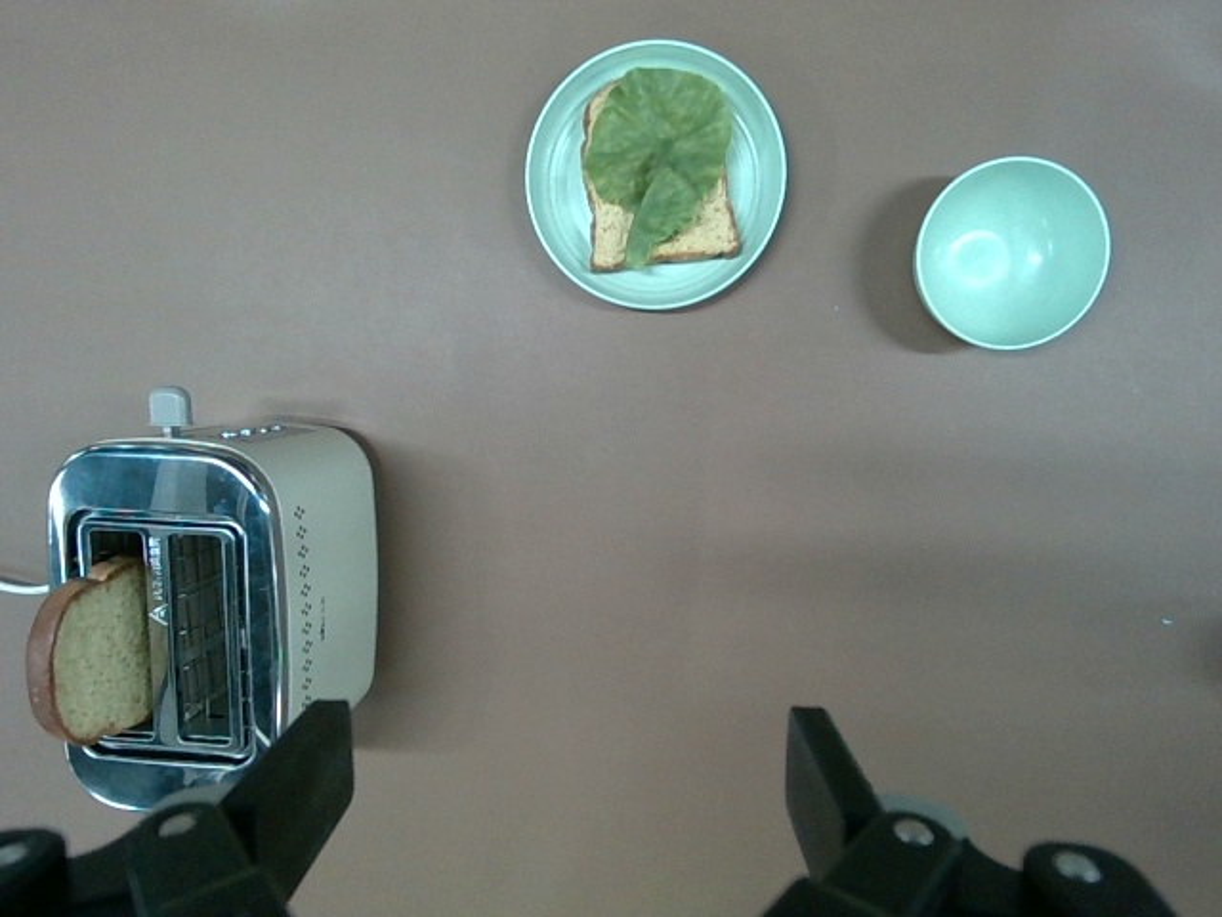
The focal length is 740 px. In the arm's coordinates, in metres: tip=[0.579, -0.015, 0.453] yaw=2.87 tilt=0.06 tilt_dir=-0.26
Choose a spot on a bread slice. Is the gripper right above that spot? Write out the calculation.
Bread slice: at (86, 650)
Spot straight below the gripper: (639, 492)
Error right in the picture ≈ -0.322 m
Error up in the picture ≈ -0.066 m
Picture right, in the arm's axes = (cos(yaw), sin(yaw)) = (cos(2.87), sin(2.87)) = (-0.963, 0.268)
Picture up, in the arm's axes = (-sin(yaw), cos(yaw)) = (-0.268, -0.963)
Move = error right * picture right + error up * picture up = -0.322 * (-0.963, 0.268) + (-0.066) * (-0.268, -0.963) = (0.328, -0.023) m
Target = tip + move = (0.579, -0.015) + (0.328, -0.023) = (0.907, -0.038) m
Distance to move = sqrt(0.328^2 + (-0.023)^2) = 0.329 m
Lined up (within 0.02 m)? 0.329 >= 0.02, so no
